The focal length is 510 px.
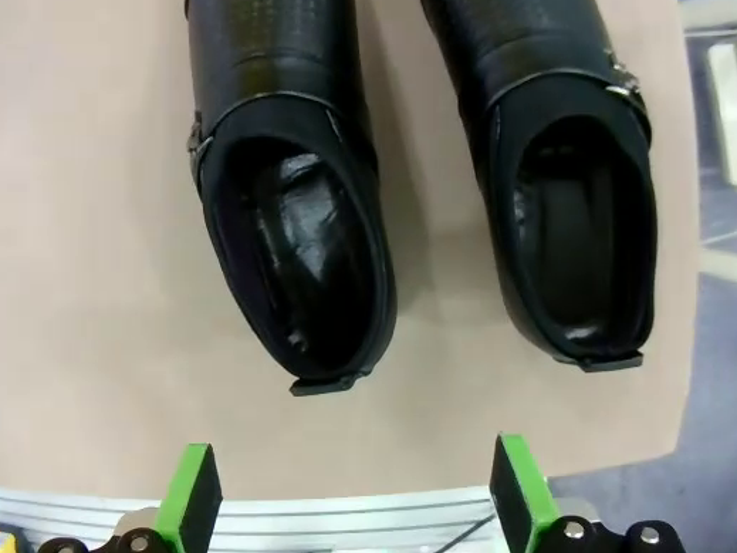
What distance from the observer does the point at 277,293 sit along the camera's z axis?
21.8 centimetres

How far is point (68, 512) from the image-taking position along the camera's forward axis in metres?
0.574

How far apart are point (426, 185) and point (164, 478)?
288 millimetres

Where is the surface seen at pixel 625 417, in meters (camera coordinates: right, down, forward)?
(0.174, 0.092, 0.309)

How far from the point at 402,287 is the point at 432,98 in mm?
106

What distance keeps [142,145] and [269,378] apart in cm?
16.4

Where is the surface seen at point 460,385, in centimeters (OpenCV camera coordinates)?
(5.7, 6.7, 31.0)

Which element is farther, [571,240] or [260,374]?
[260,374]

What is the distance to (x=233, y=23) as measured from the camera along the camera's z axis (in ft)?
0.626

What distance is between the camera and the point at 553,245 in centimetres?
20.4

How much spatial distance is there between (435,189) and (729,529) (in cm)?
199.3

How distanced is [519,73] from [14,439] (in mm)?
462

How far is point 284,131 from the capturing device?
17.2cm

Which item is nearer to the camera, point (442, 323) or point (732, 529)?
point (442, 323)

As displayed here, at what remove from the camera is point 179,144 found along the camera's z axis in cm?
27.6

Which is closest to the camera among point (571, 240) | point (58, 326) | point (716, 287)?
point (571, 240)

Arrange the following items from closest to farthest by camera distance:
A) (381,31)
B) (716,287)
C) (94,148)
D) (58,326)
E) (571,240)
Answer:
(571,240), (381,31), (94,148), (58,326), (716,287)

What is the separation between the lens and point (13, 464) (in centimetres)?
37.0

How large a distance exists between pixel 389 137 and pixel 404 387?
14.9cm

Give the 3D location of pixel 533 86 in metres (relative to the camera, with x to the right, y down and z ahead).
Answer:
(0.058, -0.067, 0.168)

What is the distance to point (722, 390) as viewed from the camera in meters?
1.256

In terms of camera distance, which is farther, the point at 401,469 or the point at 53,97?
the point at 401,469

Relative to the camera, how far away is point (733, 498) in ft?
4.494
